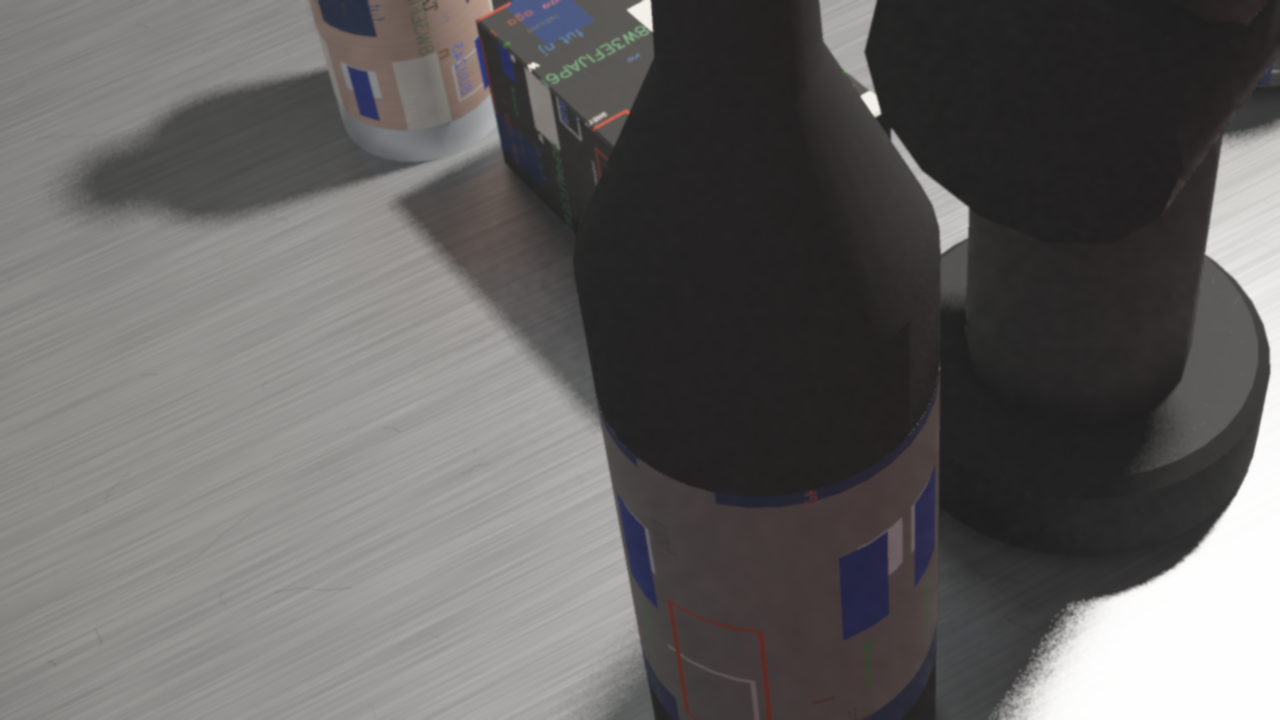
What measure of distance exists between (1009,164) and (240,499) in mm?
268

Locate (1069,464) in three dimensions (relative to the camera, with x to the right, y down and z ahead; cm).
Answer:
(11.8, 2.9, 57.7)

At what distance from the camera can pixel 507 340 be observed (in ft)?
2.213

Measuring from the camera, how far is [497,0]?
787mm

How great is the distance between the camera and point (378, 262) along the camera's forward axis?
703 mm

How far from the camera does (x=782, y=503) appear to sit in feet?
1.437

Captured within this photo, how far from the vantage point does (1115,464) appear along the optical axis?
1.887 ft

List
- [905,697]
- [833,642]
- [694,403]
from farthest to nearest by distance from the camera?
1. [905,697]
2. [833,642]
3. [694,403]

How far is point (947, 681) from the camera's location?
57.6 centimetres

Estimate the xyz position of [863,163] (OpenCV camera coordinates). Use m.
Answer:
(0.043, -0.038, 0.402)

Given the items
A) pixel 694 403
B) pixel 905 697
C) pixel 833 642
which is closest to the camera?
pixel 694 403

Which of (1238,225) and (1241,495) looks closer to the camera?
(1241,495)

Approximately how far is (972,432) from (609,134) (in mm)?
144

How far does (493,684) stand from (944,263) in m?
0.183

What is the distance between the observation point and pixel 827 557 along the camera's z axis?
45.5 centimetres

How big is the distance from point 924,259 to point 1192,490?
19.6 cm

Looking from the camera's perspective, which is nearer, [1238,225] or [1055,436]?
[1055,436]

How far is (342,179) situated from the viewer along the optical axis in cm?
73.1

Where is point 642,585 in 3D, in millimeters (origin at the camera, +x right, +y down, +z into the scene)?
(1, 53, 493)

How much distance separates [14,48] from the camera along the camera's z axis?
2.615 ft

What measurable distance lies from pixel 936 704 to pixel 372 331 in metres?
0.226

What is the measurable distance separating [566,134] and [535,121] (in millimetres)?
22
